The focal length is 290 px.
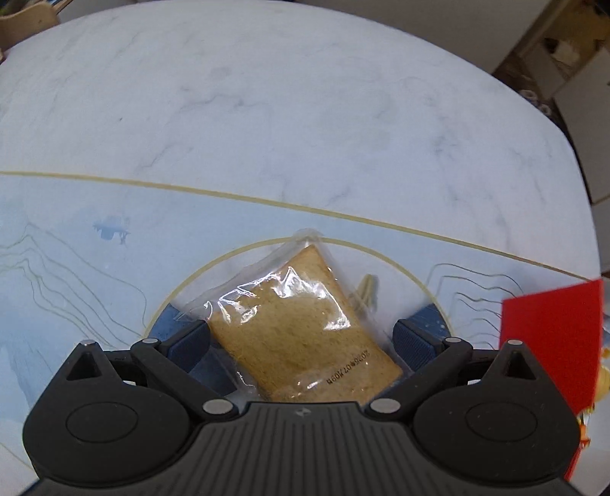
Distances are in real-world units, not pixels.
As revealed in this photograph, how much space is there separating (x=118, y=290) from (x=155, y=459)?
172 mm

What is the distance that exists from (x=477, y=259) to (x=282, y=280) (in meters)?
0.178

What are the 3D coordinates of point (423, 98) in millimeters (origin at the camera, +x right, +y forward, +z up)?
(132, 256, 169)

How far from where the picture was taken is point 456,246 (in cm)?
21.9

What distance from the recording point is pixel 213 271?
0.188 m

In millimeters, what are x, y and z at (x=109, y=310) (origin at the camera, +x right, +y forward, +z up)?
(-140, 170, -41)

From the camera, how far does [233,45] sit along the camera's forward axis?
241 millimetres

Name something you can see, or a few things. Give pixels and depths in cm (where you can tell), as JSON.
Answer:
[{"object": "clear plastic wrapper", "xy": [305, 328]}, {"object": "white marble table", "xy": [305, 114], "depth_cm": 22.8}]

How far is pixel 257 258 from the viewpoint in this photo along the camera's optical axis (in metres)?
0.195

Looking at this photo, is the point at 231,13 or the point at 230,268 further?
the point at 231,13

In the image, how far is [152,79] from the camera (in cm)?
22.0

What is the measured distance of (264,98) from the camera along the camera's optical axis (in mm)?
227

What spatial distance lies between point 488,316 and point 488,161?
165 mm

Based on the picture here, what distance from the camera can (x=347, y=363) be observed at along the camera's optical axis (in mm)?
153

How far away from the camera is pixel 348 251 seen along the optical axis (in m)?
0.204

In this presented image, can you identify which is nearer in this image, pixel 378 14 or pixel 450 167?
pixel 450 167

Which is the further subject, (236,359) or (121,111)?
(121,111)

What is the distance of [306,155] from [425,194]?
0.350ft
